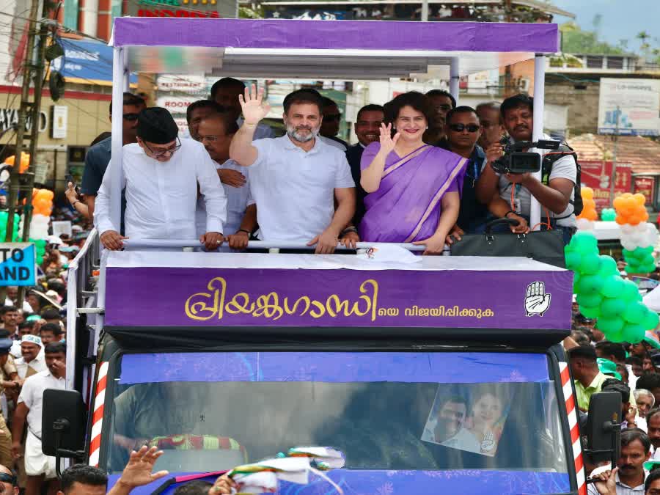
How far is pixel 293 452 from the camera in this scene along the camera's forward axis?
5.62 metres

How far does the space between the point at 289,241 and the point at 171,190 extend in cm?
77

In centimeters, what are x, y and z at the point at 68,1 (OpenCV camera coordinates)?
(-796, -751, 3949)

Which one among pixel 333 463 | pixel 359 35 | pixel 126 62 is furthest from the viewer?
pixel 126 62

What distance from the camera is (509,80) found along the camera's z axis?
53.0m

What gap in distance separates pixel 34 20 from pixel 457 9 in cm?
4806

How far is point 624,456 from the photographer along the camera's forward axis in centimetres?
887

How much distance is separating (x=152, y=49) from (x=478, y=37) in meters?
1.88

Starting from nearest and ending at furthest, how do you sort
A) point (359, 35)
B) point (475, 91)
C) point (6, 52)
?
point (359, 35) < point (6, 52) < point (475, 91)

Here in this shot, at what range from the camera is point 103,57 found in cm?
3931

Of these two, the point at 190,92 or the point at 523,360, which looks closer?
the point at 523,360

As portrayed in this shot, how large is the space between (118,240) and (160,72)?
2.60 m

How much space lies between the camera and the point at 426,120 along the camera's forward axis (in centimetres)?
780

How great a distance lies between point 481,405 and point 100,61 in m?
35.0

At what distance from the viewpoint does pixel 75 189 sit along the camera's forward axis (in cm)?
960

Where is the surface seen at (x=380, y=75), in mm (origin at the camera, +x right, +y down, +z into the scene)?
(378, -1273, 9573)

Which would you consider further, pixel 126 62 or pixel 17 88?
pixel 17 88

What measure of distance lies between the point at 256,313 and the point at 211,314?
22 cm

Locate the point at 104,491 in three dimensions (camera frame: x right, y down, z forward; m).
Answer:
(-1.03, 1.11, 5.91)

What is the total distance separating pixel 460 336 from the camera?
258 inches

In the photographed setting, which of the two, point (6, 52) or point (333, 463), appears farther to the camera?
point (6, 52)

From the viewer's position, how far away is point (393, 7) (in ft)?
235

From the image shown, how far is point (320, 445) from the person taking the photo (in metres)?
6.19
